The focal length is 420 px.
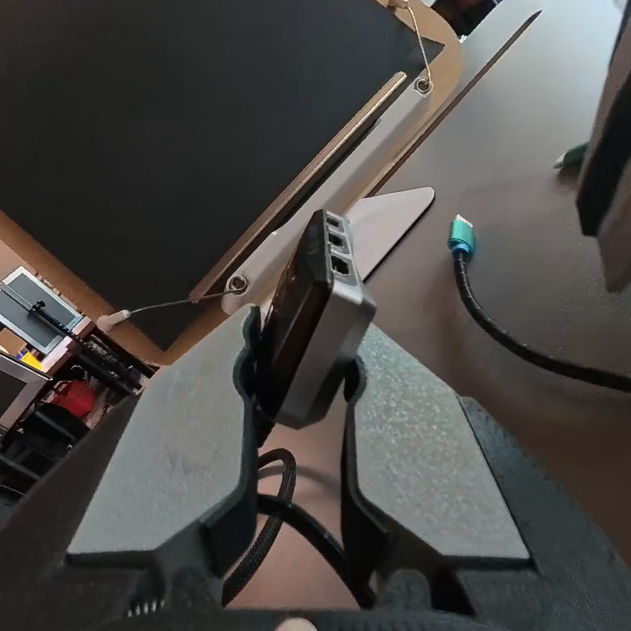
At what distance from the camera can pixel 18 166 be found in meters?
0.286

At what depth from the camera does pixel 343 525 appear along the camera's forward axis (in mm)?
79

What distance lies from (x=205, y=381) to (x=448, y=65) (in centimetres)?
33.3

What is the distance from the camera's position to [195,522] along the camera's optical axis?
0.210 ft

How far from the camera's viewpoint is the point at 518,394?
0.193m

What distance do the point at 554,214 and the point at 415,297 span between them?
9.5 centimetres

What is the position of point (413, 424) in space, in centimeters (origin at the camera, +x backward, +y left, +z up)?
(-8.6, -2.0, -2.3)

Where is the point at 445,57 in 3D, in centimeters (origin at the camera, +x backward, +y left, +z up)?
(-33.3, -9.5, 18.7)

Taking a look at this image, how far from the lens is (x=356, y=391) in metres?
0.097

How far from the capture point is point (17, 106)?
30.5 cm

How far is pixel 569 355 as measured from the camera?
190 millimetres

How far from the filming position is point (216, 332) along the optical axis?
0.116 metres

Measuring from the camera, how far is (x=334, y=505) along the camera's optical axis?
0.700ft

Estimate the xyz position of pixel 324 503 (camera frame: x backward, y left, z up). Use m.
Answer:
(-0.218, -0.005, -0.102)

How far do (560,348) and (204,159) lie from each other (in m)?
0.241
